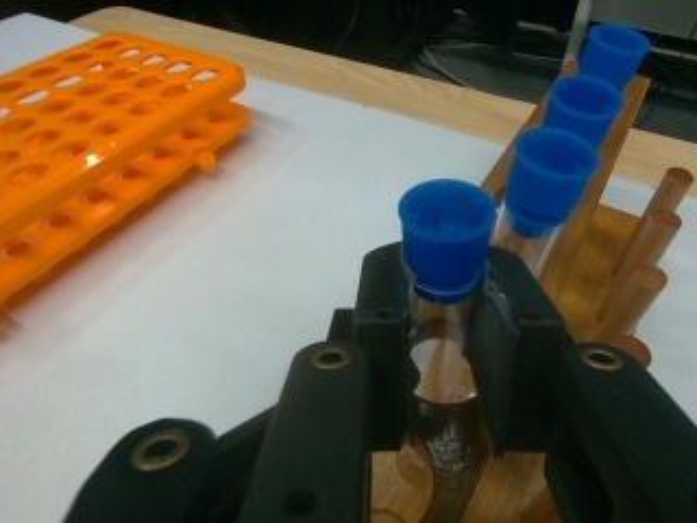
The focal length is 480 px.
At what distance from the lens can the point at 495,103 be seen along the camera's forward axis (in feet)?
1.24

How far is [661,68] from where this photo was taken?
64.00 inches

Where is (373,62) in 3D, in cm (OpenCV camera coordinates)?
(8.6, -66.0, 156.2)

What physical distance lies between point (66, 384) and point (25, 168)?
0.344 feet

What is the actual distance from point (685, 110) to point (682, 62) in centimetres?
35.6

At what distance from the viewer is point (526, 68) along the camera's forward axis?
5.578 feet

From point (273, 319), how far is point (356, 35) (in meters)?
1.46

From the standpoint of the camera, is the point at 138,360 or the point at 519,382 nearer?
the point at 519,382

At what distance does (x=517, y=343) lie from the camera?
72 millimetres

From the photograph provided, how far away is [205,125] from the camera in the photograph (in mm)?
299

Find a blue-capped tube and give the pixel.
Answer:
(445, 247)

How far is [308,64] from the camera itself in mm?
447

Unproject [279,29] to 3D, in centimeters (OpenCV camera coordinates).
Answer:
(-20.8, -71.5, 147.7)

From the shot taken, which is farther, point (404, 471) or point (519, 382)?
point (404, 471)

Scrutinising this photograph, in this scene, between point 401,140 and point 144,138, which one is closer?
point 144,138

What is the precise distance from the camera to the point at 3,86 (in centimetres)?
29.6

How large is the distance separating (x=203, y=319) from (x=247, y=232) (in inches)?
2.31

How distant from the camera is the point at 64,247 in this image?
240 mm
